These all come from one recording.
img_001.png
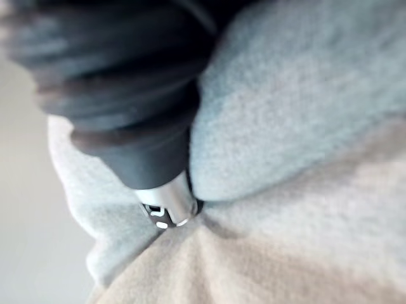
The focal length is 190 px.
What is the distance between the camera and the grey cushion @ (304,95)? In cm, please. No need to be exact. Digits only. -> 6
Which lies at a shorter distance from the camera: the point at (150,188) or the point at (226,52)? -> point at (226,52)
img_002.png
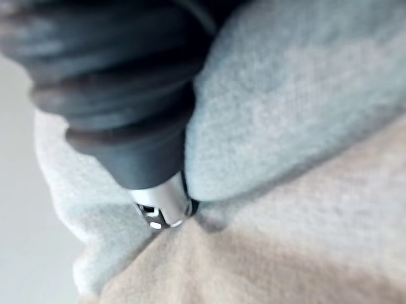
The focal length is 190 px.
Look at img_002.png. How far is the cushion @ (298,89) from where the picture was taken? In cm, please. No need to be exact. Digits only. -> 5
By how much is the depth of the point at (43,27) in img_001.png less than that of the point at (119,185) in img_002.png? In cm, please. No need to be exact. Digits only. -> 4
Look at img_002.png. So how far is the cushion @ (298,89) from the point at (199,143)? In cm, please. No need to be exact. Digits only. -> 3
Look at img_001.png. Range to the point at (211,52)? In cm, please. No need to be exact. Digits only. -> 6
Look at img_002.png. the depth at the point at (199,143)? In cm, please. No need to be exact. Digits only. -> 7
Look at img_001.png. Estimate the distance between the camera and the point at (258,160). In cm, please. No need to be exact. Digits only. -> 7
